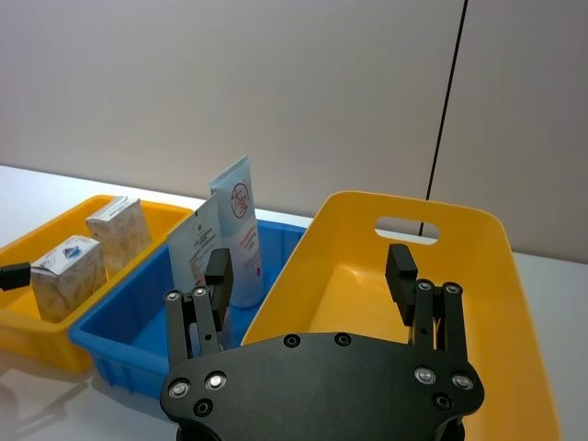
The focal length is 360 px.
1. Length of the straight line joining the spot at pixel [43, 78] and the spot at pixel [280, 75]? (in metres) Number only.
0.478
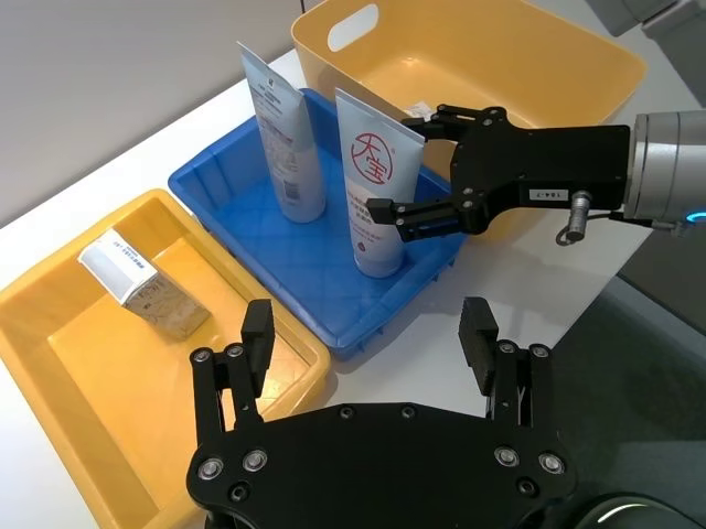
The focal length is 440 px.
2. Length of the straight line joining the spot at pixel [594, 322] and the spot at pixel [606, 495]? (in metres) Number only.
0.475
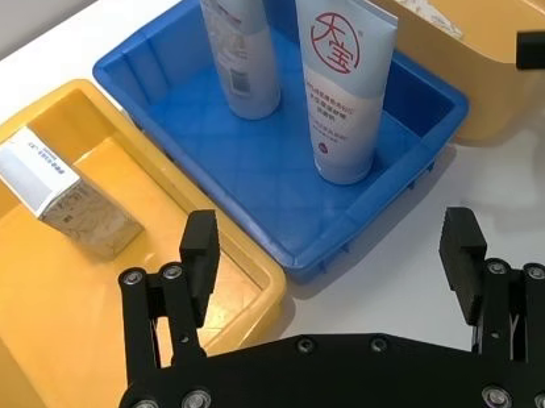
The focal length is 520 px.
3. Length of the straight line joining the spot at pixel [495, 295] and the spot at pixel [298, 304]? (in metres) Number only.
0.244
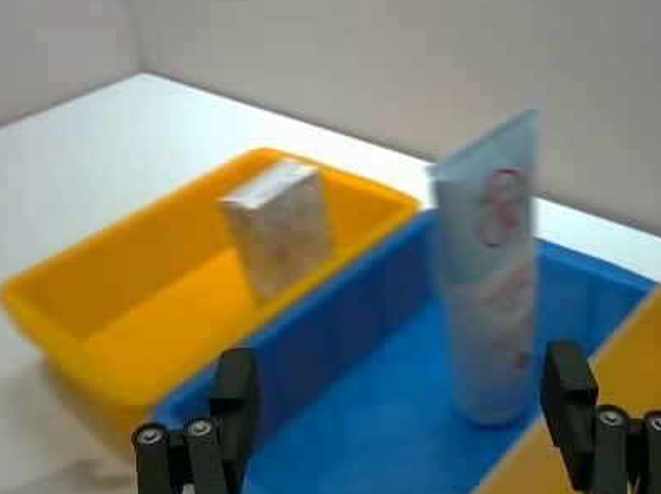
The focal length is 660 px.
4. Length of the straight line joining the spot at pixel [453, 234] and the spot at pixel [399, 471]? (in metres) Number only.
0.153
